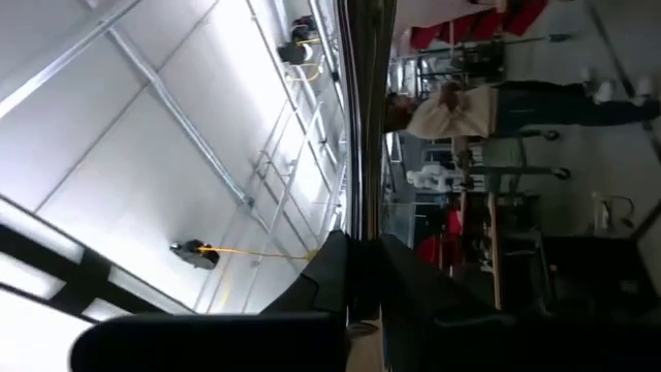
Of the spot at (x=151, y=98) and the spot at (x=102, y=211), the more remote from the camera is the spot at (x=151, y=98).
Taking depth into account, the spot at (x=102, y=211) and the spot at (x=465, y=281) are two hundred eighty-three centimetres apart.
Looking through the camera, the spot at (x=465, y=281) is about three hundred one centimetres away.
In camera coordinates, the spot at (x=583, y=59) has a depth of two hundred eighty-four centimetres.
